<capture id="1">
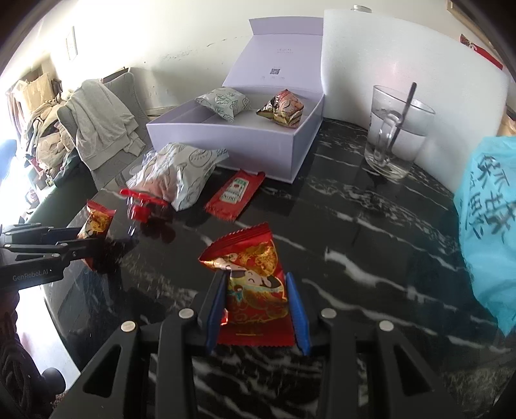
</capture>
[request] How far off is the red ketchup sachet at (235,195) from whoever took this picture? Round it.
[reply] 8 in from the camera.
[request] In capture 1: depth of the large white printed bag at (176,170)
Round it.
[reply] Looks like 7 in.
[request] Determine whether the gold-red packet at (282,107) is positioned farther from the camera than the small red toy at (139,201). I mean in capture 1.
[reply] Yes
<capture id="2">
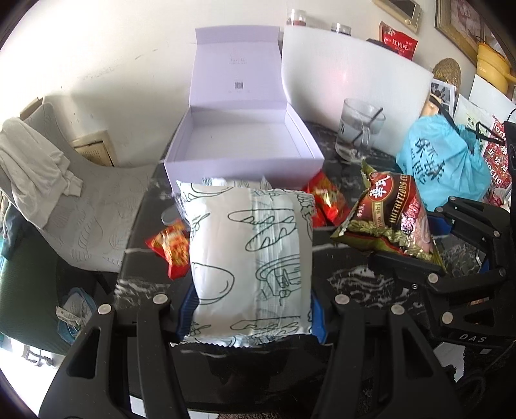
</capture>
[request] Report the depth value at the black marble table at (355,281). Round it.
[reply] Looks like 8 in.
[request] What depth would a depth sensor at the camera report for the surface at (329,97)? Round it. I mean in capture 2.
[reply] It's 15 in away.
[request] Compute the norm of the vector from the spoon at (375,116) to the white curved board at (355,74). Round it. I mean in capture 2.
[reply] Around 6 in, point to point.
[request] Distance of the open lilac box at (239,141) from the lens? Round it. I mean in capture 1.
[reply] 8 in.
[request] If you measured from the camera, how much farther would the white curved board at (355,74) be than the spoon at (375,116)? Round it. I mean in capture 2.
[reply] Approximately 2 in.
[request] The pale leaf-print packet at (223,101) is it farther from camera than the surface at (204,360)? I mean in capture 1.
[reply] Yes
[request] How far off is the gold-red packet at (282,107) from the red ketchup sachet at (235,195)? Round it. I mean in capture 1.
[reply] I get 7 in.
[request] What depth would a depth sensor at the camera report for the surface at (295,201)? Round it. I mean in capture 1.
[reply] About 8 in.
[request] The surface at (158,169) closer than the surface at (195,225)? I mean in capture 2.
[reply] No
